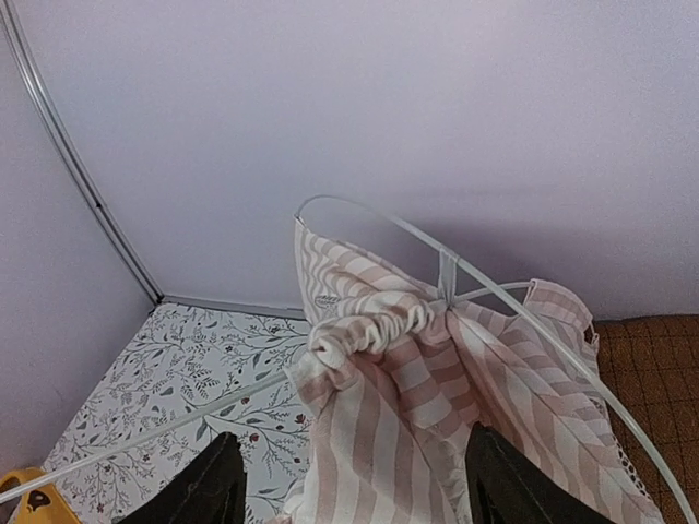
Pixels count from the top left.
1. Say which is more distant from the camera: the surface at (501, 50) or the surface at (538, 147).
surface at (538, 147)
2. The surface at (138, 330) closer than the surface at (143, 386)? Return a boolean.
False
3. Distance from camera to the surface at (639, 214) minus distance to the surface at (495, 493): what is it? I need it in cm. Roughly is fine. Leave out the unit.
28
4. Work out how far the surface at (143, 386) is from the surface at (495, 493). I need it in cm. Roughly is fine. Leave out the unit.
71
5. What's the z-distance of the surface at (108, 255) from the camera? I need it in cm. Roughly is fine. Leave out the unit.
76
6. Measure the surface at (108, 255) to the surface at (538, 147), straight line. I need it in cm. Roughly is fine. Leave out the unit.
88
